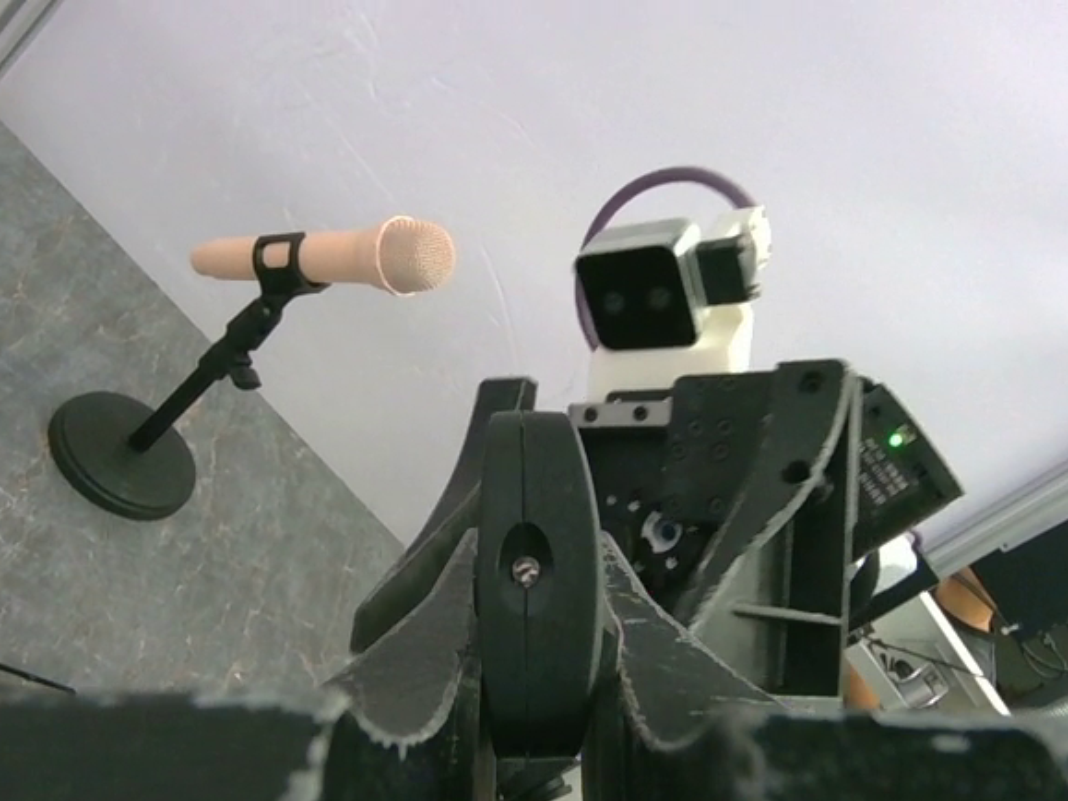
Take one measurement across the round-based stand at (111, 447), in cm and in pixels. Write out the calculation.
Physical size ≈ 11.2 cm
Edge pixels: (65, 404), (178, 508)
Apparent size = √((178 − 65)² + (508 − 404)²) = 154 px
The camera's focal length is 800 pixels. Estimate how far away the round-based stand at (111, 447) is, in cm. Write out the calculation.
Depth = focal length × physical size ÷ apparent size = 800 × 11.2 ÷ 154 = 58.2 cm
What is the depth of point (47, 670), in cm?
47.6
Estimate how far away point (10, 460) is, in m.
0.542
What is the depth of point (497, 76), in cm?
75.5
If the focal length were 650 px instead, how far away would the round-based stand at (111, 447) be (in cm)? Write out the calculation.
Depth = focal length × physical size ÷ apparent size = 650 × 11.2 ÷ 154 = 47.3 cm
